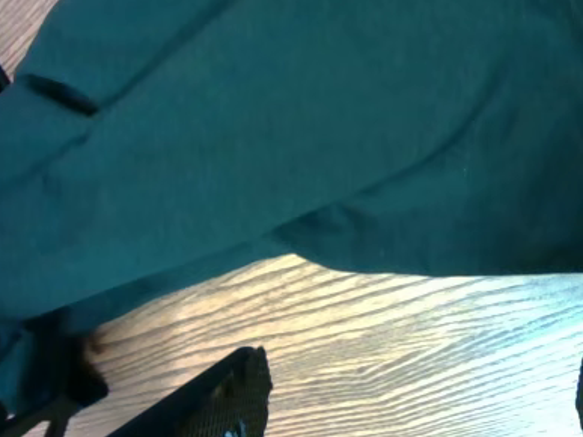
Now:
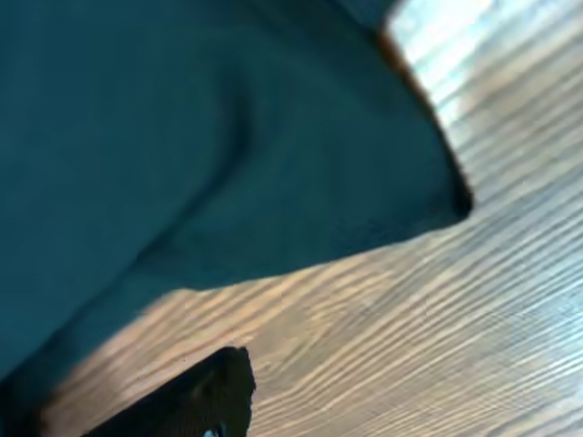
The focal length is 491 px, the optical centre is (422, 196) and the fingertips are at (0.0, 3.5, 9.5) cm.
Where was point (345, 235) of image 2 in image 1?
[518, 253]
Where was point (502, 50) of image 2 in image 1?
out of view
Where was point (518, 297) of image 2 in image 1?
out of view
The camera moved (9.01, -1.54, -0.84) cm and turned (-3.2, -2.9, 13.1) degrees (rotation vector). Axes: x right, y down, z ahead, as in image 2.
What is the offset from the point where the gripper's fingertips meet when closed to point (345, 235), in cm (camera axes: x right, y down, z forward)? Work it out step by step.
Match in image 1: (518, 253)
Lens distortion: small
Corrected for the turn = (518, 253) rotated by (3.2, 2.9, -13.1) degrees = (551, 200)
Parallax in x = 551 - 345 = 206 px
Pixels from centre = 551 - 422 = 129 px
Depth = (focal length · move right - pixels from centre · move ahead) / parallax = (491 · 9.01 - 129 · (-0.84)) / 206 = (4423.91 - (-108.36)) / 206 = 4532.27 / 206 = 22.0 cm
Right of the camera = (x - centre x) · depth / focal length = (345 - 422) · 22.0 / 491 = -3.5 cm
Down from the camera = (y - centre y) · depth / focal length = (235 - 196) · 22.0 / 491 = 1.7 cm
Offset = (right, down, depth) - fingertips = (-3.5, 1.7, 22.0) - (0.0, 3.5, 9.5) = (-3.5, -1.8, 12.5) cm
Between the fingers? no
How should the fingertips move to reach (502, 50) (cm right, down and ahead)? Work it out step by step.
Match in image 1: out of view, so can't triangulate
Depth by eye ≈ 17.2 cm
Right of the camera = (x - centre x) · depth / focal length = (502 - 422) · 17.2 / 491 = 2.8 cm
Down from the camera = (y - centre y) · depth / focal length = (50 - 196) · 17.2 / 491 = -5.1 cm
Offset = (right, down, depth) - fingertips = (2.8, -5.1, 17.2) - (0.0, 3.5, 9.5) = (2.8, -8.6, 7.7) cm
Between the fingers? no
